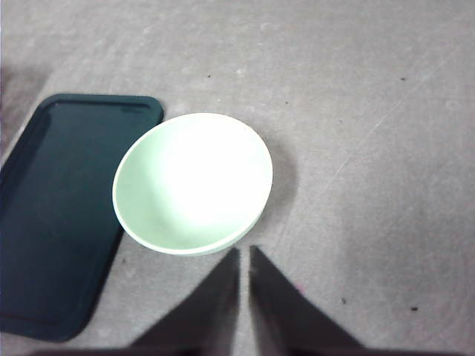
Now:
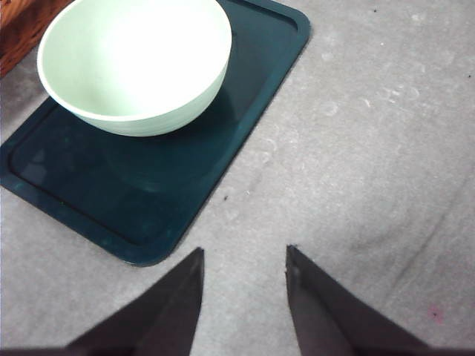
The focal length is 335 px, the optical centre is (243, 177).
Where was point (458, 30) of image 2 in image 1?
[272, 70]
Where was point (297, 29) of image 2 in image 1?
[150, 110]
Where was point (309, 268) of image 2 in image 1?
on the gripper
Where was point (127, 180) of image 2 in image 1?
[42, 276]
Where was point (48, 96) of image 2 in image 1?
out of view
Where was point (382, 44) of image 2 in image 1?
[219, 100]
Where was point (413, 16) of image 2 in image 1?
[238, 71]
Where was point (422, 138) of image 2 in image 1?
hidden
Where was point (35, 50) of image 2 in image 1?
out of view
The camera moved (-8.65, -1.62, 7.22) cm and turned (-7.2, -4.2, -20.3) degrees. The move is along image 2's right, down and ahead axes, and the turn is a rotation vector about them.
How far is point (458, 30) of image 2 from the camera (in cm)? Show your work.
Match in image 1: (272, 70)
Lens distortion: small
Without the rotation = (272, 70) rotated by (7.2, 4.2, 20.3) degrees = (344, 43)
Parallax in x = 344 - 458 = -114 px
Pixels from centre = 344 - 243 = 101 px
Depth = (focal length * move right - pixels from centre * move ahead) / parallax = (335 * (-8.65) - 101 * 7.22) / (-114) = (-2897.75 - 729.22) / (-114) = -3626.97 / (-114) = 31.8 cm
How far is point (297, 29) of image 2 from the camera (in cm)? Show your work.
Match in image 1: (150, 110)
Lens distortion: small
Without the rotation = (150, 110) rotated by (7.2, 4.2, 20.3) degrees = (209, 42)
Parallax in x = 209 - 297 = -88 px
Pixels from centre = 209 - 243 = -34 px
Depth = (focal length * move right - pixels from centre * move ahead) / parallax = (335 * (-8.65) - (-34) * 7.22) / (-88) = (-2897.75 - (-245.48)) / (-88) = -2652.27 / (-88) = 30.1 cm
